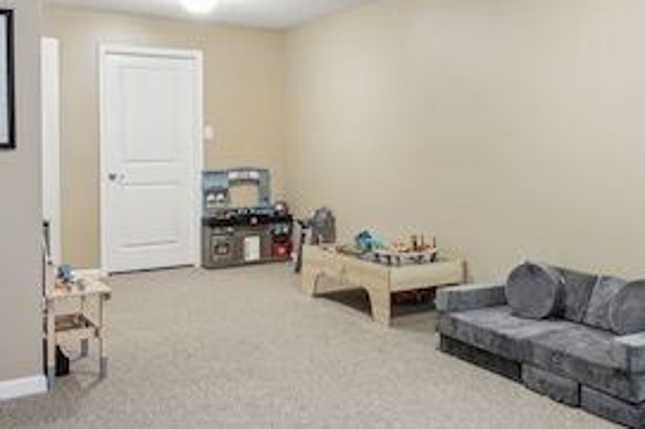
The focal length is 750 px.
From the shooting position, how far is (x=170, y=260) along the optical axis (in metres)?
7.69

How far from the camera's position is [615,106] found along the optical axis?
13.3 ft

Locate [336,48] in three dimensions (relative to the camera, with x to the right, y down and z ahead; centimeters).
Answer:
(15, -156, 701)

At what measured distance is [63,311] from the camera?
4455 mm

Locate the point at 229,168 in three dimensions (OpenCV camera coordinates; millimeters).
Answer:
(-899, -492, 7874)

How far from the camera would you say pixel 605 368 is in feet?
10.9

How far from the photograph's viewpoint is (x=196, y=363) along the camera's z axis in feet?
14.9

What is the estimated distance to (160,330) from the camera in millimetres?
5331

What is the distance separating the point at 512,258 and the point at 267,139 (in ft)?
12.2

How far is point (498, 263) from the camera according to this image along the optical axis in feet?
16.8

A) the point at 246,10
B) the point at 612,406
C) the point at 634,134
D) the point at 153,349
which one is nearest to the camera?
the point at 612,406

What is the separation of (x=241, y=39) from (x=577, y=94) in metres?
4.32

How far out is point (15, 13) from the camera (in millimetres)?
3906

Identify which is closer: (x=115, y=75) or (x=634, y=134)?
(x=634, y=134)

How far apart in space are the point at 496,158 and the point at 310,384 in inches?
79.6

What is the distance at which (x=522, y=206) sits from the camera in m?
4.85

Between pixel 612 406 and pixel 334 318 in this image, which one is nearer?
pixel 612 406

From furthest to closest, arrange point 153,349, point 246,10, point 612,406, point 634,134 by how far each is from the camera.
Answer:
point 246,10 → point 153,349 → point 634,134 → point 612,406

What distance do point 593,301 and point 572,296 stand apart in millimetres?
202

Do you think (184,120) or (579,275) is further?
(184,120)

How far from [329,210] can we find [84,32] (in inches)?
108

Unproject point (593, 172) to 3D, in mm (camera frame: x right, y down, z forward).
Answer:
(1598, -242, 4244)

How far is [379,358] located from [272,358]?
2.04 ft
